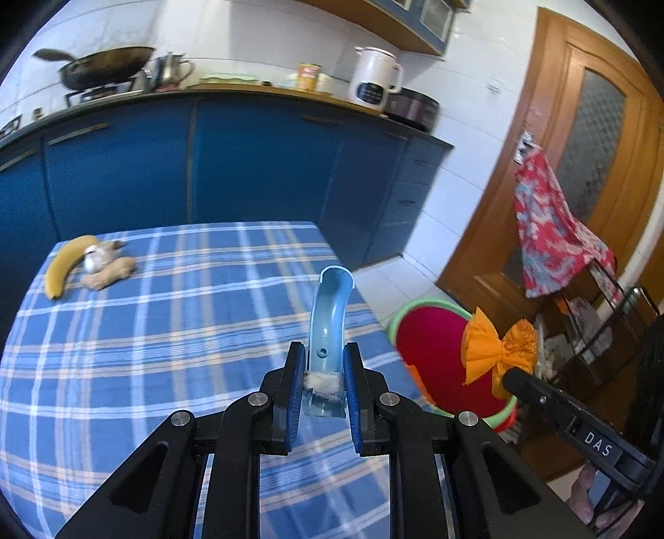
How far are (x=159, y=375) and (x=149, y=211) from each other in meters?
0.487

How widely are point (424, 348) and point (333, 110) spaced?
2.271 ft

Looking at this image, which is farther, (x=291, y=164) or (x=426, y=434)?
(x=291, y=164)

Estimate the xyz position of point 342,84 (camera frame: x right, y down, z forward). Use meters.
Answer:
(0.085, -1.060, 1.058)

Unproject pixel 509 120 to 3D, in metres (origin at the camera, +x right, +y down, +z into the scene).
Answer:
(0.905, -0.809, 0.823)

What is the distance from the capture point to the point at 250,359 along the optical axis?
9.83 inches

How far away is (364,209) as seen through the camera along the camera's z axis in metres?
1.058

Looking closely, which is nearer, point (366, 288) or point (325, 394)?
point (325, 394)

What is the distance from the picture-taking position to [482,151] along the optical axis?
1.011 meters

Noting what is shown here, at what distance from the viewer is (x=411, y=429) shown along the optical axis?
6.4 cm

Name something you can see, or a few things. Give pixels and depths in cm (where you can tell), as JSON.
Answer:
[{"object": "wrapper", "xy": [498, 348], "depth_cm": 15.4}, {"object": "banana", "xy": [67, 261]}, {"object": "checked tablecloth", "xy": [166, 332], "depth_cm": 24.4}, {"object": "wooden door", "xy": [581, 166]}, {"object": "wire rack", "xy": [602, 332]}, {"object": "wok", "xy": [104, 66]}]

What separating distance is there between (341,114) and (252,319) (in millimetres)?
692

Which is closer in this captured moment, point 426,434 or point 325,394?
point 426,434

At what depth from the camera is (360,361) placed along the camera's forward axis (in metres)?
0.105

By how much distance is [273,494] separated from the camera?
15.2cm

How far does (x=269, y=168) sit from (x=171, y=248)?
1.371ft

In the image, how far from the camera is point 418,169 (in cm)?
111.5

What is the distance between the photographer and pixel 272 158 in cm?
64.1
